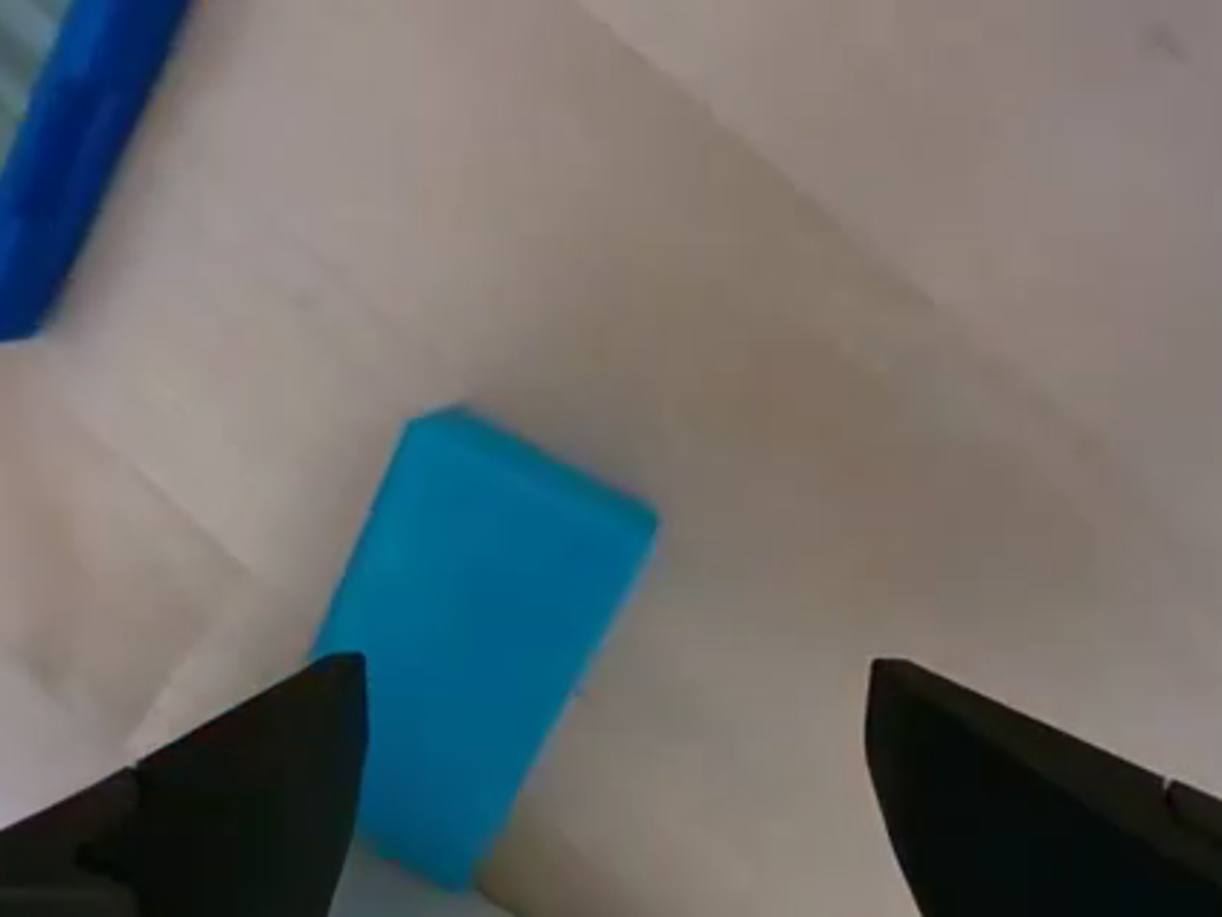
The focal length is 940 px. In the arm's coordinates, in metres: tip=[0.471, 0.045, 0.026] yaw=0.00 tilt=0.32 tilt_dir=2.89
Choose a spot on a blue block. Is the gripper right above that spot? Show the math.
Blue block: pixel (500, 549)
Spot straight below the gripper: (654, 617)
Error right in the image ≈ -0.018 m
Error up in the image ≈ 0.013 m
Image right, in the arm's axes = (cos(yaw), sin(yaw)) = (cos(0.00), sin(0.00)) = (1.000, 0.000)
Image up, in the arm's axes = (-sin(yaw), cos(yaw)) = (0.000, 1.000)
Move = error right · image right + error up · image up = -0.018 · (1.000, 0.000) + 0.013 · (0.000, 1.000) = (-0.018, 0.013) m
Target = tip + move = (0.471, 0.045) + (-0.018, 0.013) = (0.453, 0.058) m
Length of the move = √((-0.018)² + 0.013²) = 0.022 m
Lined up (within 0.02 m)? 0.022 ≥ 0.02, so no
